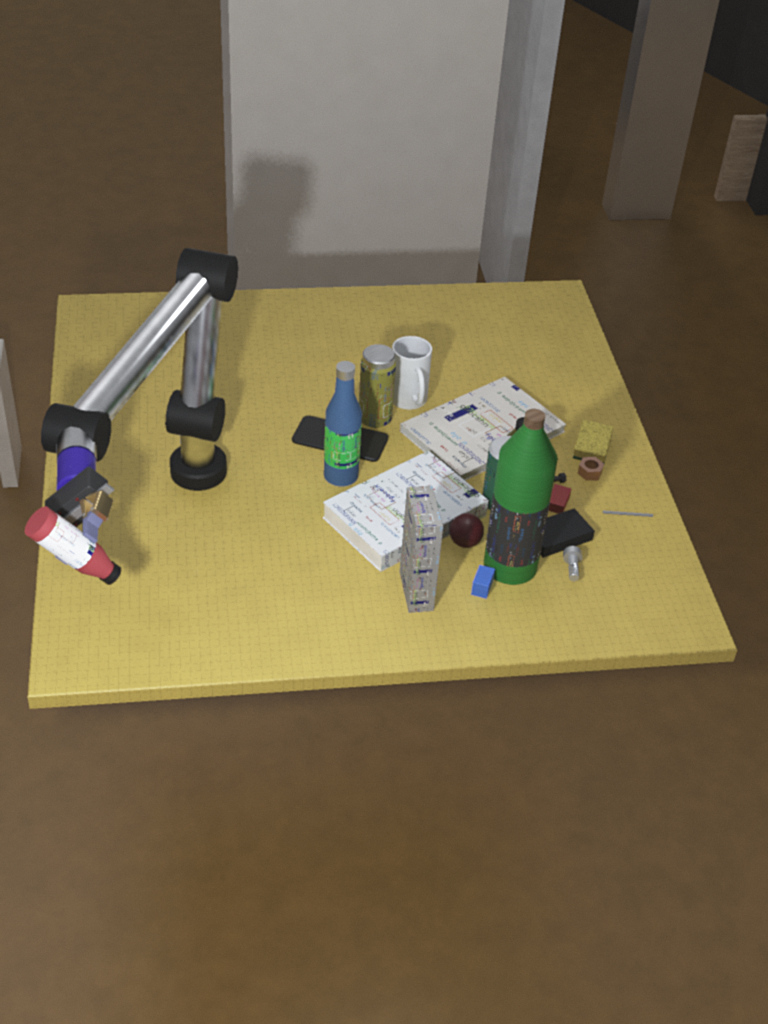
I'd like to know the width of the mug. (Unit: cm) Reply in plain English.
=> Probably around 6 cm.
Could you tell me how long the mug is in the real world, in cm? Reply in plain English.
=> 13 cm end to end.
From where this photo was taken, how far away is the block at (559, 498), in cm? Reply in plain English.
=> Roughly 229 cm.
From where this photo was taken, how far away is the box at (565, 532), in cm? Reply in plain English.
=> Close to 222 cm.
